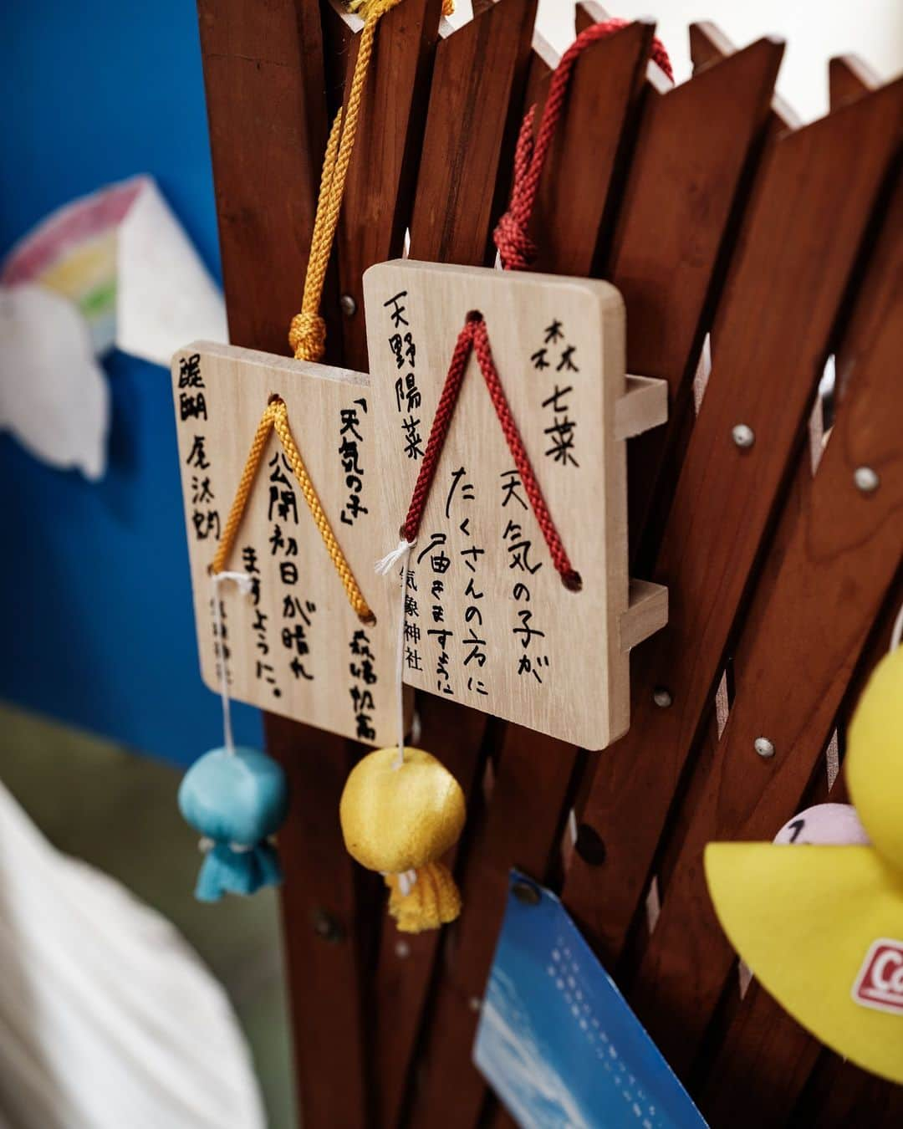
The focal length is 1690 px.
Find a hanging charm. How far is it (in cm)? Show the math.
Location: (516, 467)
Endpoints: (533, 726), (578, 38)
Size in the image = √((578 − 533)² + (726 − 38)²) = 689 px
Physical size ≈ 18.5 cm
Depth = focal length × physical size / size in the image = 1690 × 18.5 / 689 = 45.4 cm
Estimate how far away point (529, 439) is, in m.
0.444
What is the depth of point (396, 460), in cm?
47.5
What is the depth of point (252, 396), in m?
0.506
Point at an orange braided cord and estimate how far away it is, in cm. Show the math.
Location: (309, 494)
Endpoints: (255, 431), (361, 619)
Size in the image = √((361 − 255)² + (619 − 431)²) = 216 px
Physical size ≈ 6.5 cm
Depth = focal length × physical size / size in the image = 1690 × 6.5 / 216 = 50.9 cm
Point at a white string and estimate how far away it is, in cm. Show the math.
Location: (400, 657)
Endpoints: (397, 768), (402, 538)
Size in the image = √((402 − 397)² + (768 − 538)²) = 230 px
Physical size ≈ 6.6 cm
Depth = focal length × physical size / size in the image = 1690 × 6.6 / 230 = 48.5 cm
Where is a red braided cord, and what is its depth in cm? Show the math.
Location: (473, 325)
Endpoints: (415, 538), (581, 32)
Size in the image = √((581 − 415)² + (538 − 32)²) = 533 px
Physical size ≈ 14.2 cm
Depth = focal length × physical size / size in the image = 1690 × 14.2 / 533 = 45.0 cm
